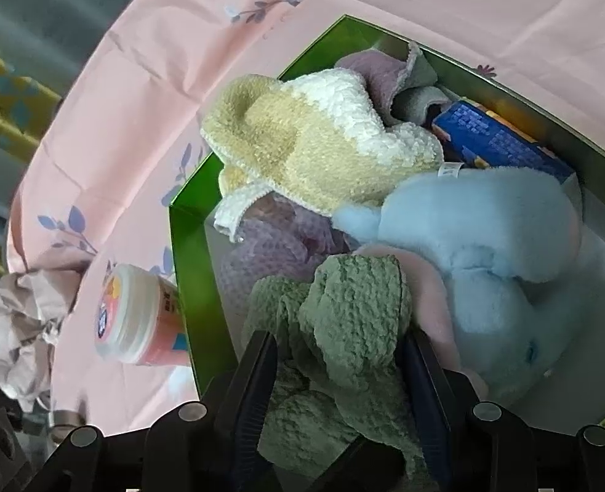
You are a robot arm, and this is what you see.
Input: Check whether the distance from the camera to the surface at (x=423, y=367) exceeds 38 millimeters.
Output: yep
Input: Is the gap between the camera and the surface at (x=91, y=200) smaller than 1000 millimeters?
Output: yep
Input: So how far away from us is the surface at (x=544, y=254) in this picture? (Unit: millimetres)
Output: 101
